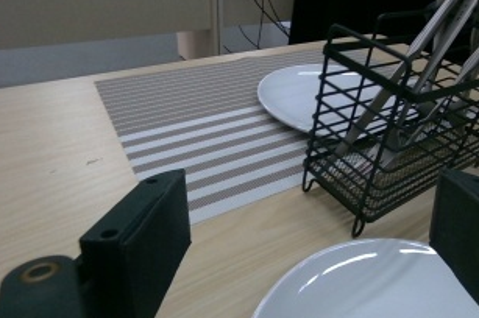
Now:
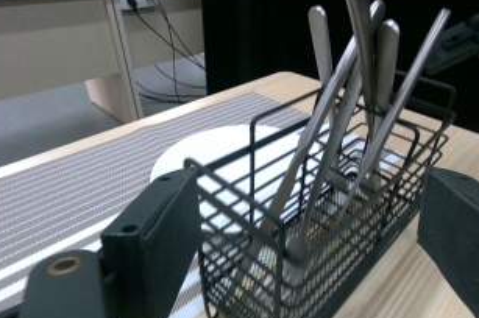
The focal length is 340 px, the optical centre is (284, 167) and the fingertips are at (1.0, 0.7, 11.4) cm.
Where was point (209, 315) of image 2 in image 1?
[304, 186]
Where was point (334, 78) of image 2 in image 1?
out of view
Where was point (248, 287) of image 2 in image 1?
[341, 167]
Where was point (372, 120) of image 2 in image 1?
[478, 35]
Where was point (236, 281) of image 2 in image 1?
[330, 161]
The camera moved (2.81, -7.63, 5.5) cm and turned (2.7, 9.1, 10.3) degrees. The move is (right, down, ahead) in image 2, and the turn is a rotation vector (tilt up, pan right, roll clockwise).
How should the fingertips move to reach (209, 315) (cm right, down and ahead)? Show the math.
In image 1: (304, 186)
Lens distortion: small
With the camera's turn undone = (304, 186) rotated by (-2.7, -9.1, -10.3) degrees = (255, 203)
Shift in y = 203 - 315 = -112 px
Pixels from centre = 203 - 167 = 36 px
Depth = (focal length * move down - pixels from centre * move ahead) / shift = (340 * (-7.63) - 36 * 5.5) / (-112) = (-2594.2 - 198) / (-112) = -2792.2 / (-112) = 24.9 cm
Right of the camera ~ -5.5 cm
Down from the camera ~ 11.0 cm
From the fingertips = (right, down, depth) - fingertips = (-5.5, 11.0, 24.9) - (1.0, 0.7, 11.4) = (-6.5, 10.3, 13.5) cm
Between the fingers? no
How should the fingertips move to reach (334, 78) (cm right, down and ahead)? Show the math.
In image 1: out of view, so can't triangulate
Estimated depth ~ 22.1 cm
Right of the camera = (x - centre x) * depth / focal length = (334 - 284) * 22.1 / 340 = 3.2 cm
Down from the camera = (y - centre y) * depth / focal length = (78 - 167) * 22.1 / 340 = -5.8 cm
From the fingertips = (right, down, depth) - fingertips = (3.2, -5.8, 22.1) - (1.0, 0.7, 11.4) = (2.2, -6.5, 10.7) cm
Between the fingers? no
